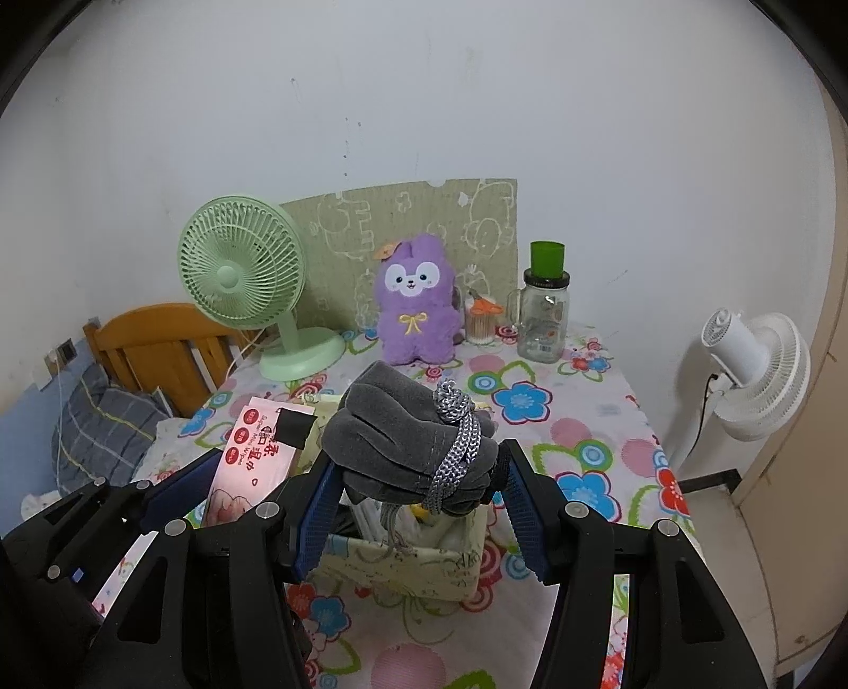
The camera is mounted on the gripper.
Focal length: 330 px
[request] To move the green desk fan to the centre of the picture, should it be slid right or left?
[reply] right
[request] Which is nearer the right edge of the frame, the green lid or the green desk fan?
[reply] the green lid
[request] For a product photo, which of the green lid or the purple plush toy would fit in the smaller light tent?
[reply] the green lid
